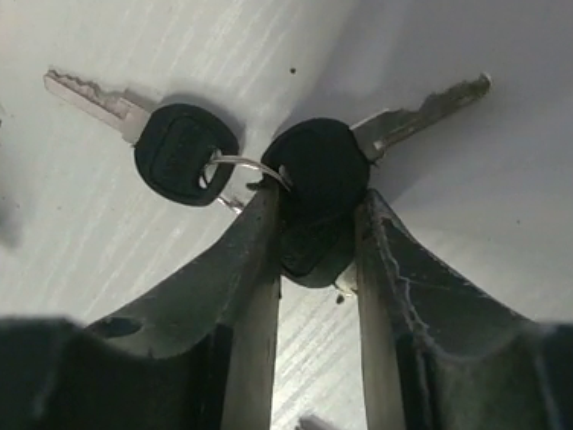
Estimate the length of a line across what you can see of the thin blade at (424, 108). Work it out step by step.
Actual size ≈ 3.1 cm
Edge pixels: (360, 146), (484, 73)
Apparent size = sqrt((484 - 360)^2 + (146 - 73)^2) = 144 px
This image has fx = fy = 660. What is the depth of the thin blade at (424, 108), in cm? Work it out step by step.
Distance = focal length * actual size / apparent size = 660 * 3.1 / 144 = 14.2 cm
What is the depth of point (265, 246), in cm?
10.7
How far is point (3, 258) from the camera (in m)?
0.191
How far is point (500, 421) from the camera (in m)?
0.036
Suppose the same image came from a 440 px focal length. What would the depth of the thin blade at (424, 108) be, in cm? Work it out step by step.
Distance = focal length * actual size / apparent size = 440 * 3.1 / 144 = 9.5 cm
